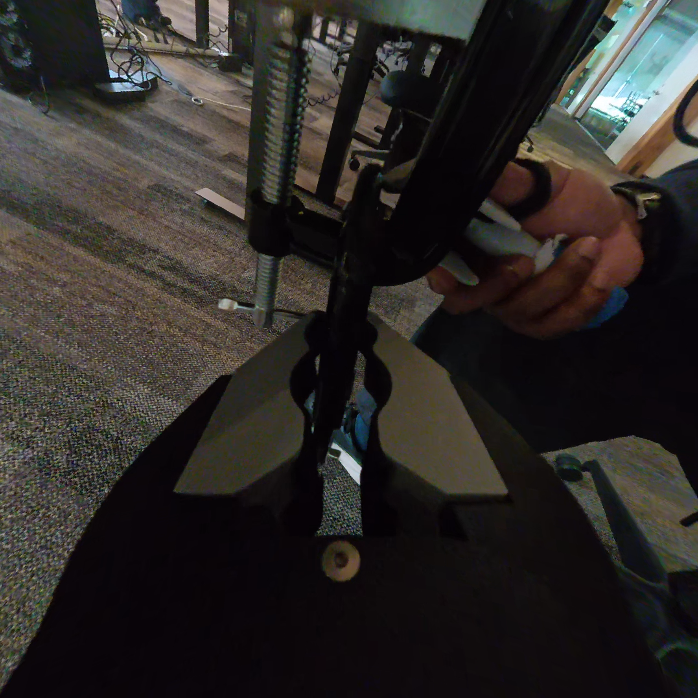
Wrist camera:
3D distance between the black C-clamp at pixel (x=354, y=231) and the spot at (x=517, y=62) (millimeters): 55
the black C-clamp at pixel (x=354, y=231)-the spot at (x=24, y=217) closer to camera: black C-clamp at pixel (x=354, y=231)
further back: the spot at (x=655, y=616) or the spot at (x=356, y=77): spot at (x=356, y=77)
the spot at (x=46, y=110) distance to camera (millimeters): 1191
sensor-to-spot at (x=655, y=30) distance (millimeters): 4910
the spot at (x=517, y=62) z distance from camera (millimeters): 72
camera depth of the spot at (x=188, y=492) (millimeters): 64
